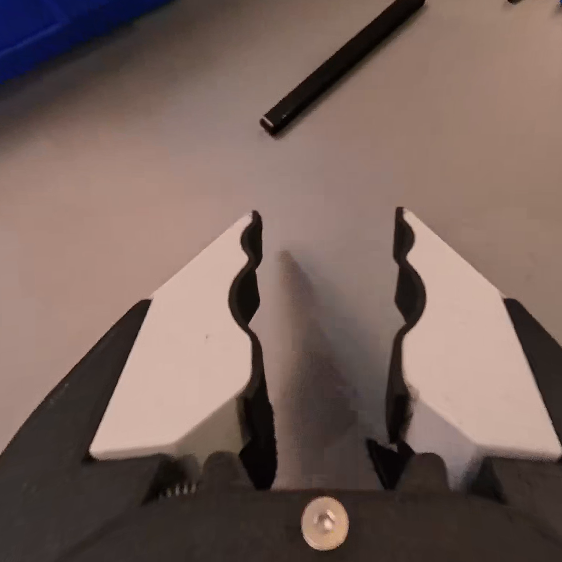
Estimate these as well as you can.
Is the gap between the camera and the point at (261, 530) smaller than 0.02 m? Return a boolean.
false
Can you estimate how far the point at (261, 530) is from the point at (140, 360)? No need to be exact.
roughly 0.04 m
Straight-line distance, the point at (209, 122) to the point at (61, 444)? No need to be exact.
roughly 0.16 m
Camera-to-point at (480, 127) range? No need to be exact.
roughly 0.16 m
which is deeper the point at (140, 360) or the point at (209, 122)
the point at (209, 122)
